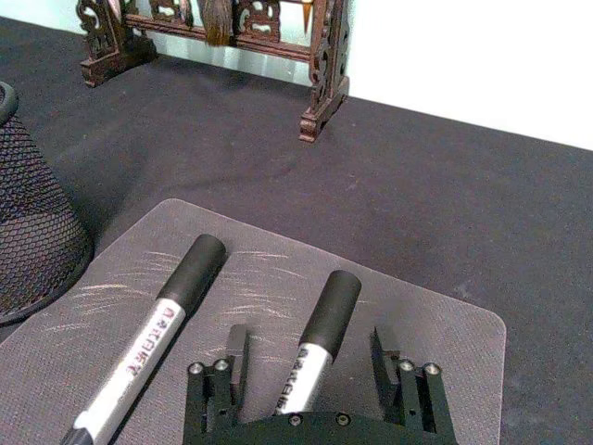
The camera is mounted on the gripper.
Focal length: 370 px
Operator: The spot at (397, 79) — depth in cm?
Robot: 35.1 cm
Operator: How far away from the viewer does the spot at (96, 383) sit in cm?
Robot: 16.8 cm
Operator: Is it the case that the spot at (69, 156) is closer to the camera than the spot at (250, 280)? (yes/no)
Robot: no
Operator: What's the camera depth reading for the spot at (378, 432) in cm?
Robot: 9.8 cm
Operator: Find the distance between the spot at (559, 311) and the camera. Give it in cm.
Robot: 20.0 cm
Operator: how far apart the spot at (397, 79) and the spot at (378, 432)
Give it in cm.
Robot: 32.9 cm
Operator: Estimate how far from the lens the spot at (473, 199) is. Give it in cm.
Robot: 26.6 cm
